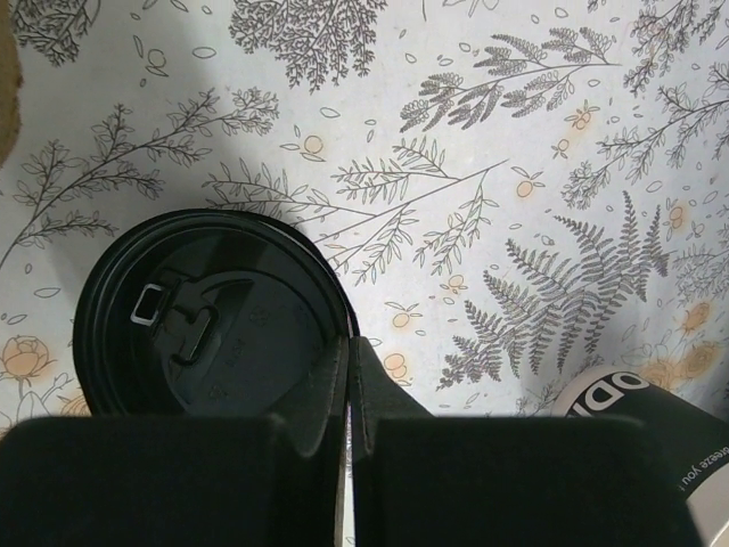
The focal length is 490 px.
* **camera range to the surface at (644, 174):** 0.26 m
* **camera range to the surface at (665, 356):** 0.32 m
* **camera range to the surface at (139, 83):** 0.17 m
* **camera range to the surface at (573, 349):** 0.29 m
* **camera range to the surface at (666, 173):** 0.27 m
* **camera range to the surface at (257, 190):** 0.20 m
